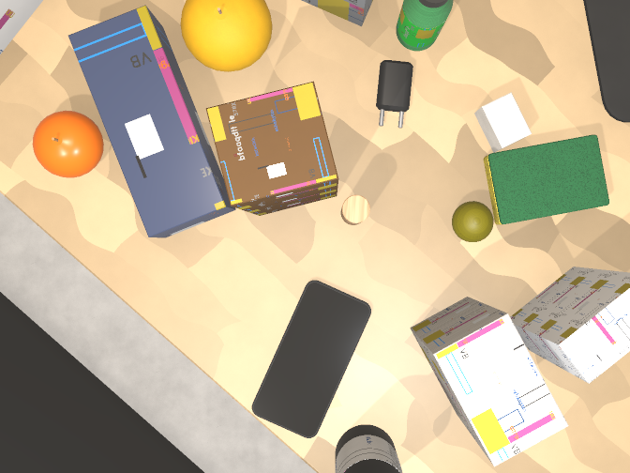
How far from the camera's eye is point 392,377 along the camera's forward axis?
28.57 inches

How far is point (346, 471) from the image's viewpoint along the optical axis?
0.607m

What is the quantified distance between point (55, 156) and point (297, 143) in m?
0.273

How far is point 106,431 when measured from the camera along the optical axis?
1.246m

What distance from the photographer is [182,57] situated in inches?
28.83

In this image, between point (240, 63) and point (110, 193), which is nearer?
point (240, 63)

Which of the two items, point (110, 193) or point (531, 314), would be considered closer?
point (531, 314)

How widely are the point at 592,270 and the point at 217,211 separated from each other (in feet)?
1.132

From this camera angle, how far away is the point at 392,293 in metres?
0.726

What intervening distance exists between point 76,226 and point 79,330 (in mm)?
734

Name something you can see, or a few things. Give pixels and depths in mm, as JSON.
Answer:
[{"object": "plug", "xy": [394, 88], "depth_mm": 710}, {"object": "box", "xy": [274, 150], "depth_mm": 520}, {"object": "cylinder", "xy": [355, 209], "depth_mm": 639}]

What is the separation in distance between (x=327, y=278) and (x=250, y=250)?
0.081 meters

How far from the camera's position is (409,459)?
0.725 metres

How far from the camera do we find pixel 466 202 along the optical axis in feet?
2.304

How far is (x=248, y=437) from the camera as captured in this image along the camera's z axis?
4.604 feet

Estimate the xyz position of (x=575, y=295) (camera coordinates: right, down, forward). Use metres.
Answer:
(0.226, 0.051, 0.634)

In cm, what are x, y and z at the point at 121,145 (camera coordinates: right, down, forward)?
(-17.2, -8.0, 66.3)

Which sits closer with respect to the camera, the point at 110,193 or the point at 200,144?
the point at 200,144
